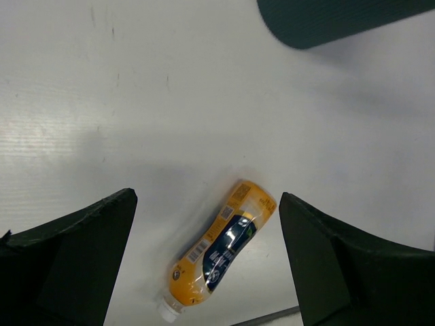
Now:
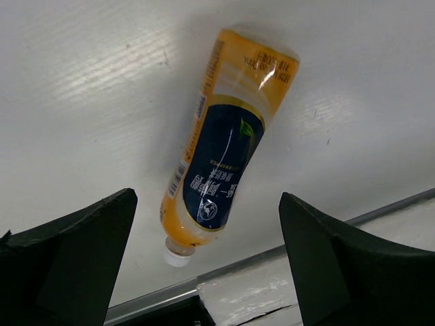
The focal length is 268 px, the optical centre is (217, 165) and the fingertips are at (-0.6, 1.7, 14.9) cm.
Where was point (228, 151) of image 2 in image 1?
[237, 241]
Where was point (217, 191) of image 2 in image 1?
[223, 264]
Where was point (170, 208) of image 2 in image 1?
[189, 270]
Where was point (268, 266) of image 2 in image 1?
out of view
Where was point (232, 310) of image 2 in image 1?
out of view
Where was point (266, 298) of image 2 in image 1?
out of view
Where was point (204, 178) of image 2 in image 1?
[220, 254]
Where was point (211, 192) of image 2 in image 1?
[220, 264]
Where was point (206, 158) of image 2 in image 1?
[224, 242]
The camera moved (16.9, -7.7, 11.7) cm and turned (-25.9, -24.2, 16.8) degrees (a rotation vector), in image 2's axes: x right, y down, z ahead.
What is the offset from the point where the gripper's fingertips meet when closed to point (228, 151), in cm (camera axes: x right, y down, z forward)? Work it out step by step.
Match in image 1: (237, 241)
Lens distortion: small
Without the rotation = (237, 241) rotated by (25.9, 24.2, -16.8) degrees = (367, 90)
Disparity in x = 367 - 228 = 139 px
Pixels from centre = 367 - 217 = 150 px
Depth = (focal length × move right - pixels from centre × move ahead) / disparity = (268 × 16.9 - 150 × 11.7) / 139 = (4529.2 - 1755) / 139 = 2774.2 / 139 = 20.0 cm
Right of the camera = (x - centre x) × depth / focal length = (228 - 217) × 20.0 / 268 = 0.8 cm
Down from the camera = (y - centre y) × depth / focal length = (151 - 165) × 20.0 / 268 = -1.0 cm
Offset = (right, down, depth) - fingertips = (0.8, -1.0, 20.0) - (-0.6, 1.7, 14.9) = (1.4, -2.7, 5.1) cm
If I closed now, would that point be between the fingertips? no
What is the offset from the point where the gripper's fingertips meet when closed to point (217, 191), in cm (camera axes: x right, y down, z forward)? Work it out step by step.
Match in image 1: (223, 264)
Lens distortion: small
Without the rotation = (223, 264) rotated by (25.9, 24.2, -16.8) degrees = (354, 118)
Disparity in x = 354 - 217 = 137 px
Pixels from centre = 354 - 217 = 137 px
Depth = (focal length × move right - pixels from centre × move ahead) / disparity = (268 × 16.9 - 137 × 11.7) / 137 = (4529.2 - 1602.9) / 137 = 2926.3 / 137 = 21.4 cm
Right of the camera = (x - centre x) × depth / focal length = (217 - 217) × 21.4 / 268 = 0.0 cm
Down from the camera = (y - centre y) × depth / focal length = (191 - 165) × 21.4 / 268 = 2.1 cm
Offset = (right, down, depth) - fingertips = (0.0, 2.1, 21.4) - (-0.6, 1.7, 14.9) = (0.6, 0.4, 6.5) cm
If I closed now, would that point be between the fingertips? no
